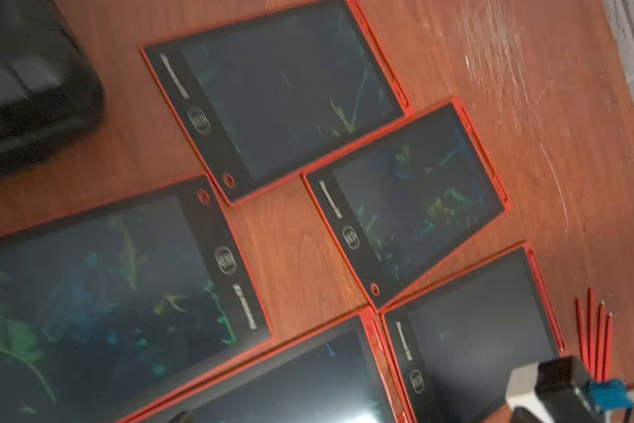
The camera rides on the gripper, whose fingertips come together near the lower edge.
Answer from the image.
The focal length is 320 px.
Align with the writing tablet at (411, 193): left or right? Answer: right
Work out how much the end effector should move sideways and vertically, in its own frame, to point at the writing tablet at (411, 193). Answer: right 0.058 m, down 0.025 m
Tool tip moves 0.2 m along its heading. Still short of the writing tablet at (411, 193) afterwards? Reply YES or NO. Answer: YES
